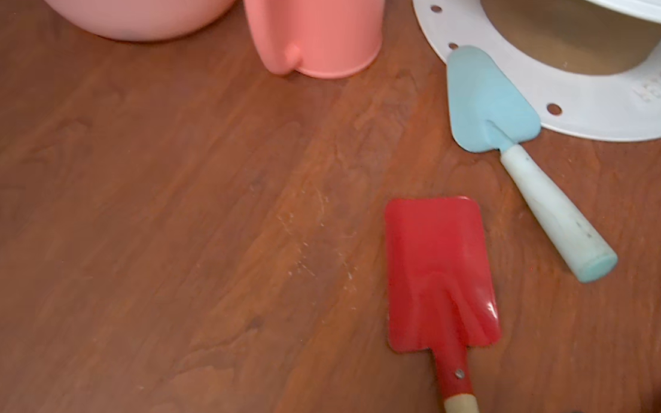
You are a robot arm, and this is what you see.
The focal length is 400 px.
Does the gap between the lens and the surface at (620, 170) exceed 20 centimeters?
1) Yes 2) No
1)
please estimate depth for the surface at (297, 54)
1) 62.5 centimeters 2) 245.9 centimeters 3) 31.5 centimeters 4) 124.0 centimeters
3)
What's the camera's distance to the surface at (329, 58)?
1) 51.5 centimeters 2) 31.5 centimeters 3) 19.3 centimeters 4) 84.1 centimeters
2)
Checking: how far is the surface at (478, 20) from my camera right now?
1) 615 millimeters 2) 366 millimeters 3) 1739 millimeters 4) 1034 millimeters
2)
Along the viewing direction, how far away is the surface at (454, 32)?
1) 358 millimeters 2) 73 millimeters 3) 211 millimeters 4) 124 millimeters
1)
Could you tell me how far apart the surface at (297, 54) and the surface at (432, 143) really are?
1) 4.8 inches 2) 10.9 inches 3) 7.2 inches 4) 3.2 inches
1)
